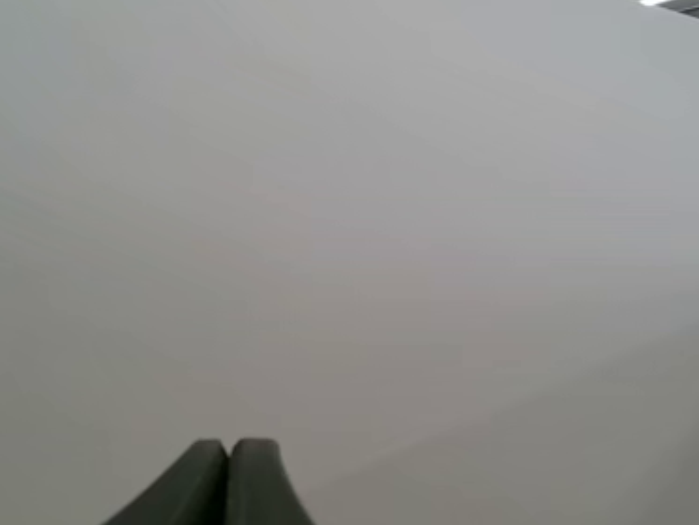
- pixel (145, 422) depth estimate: 50.0cm
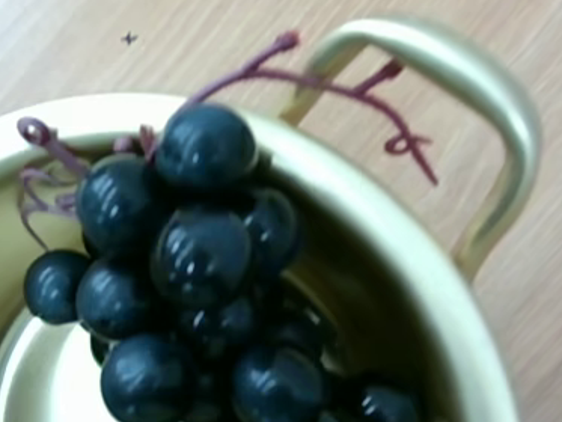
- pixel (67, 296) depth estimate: 12.9cm
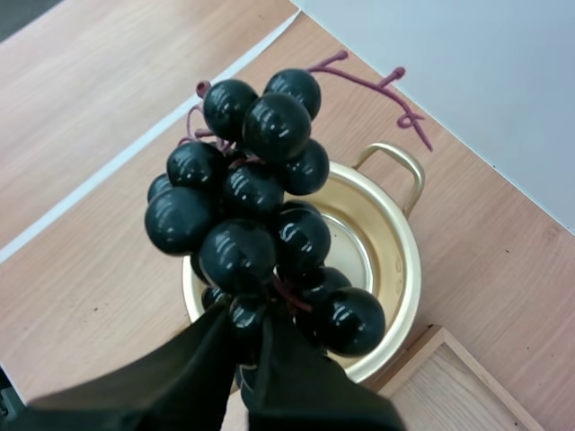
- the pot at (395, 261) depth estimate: 23.9cm
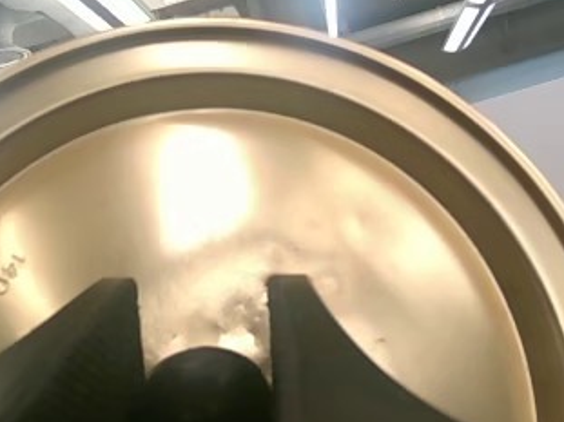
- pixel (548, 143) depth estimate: 49.9cm
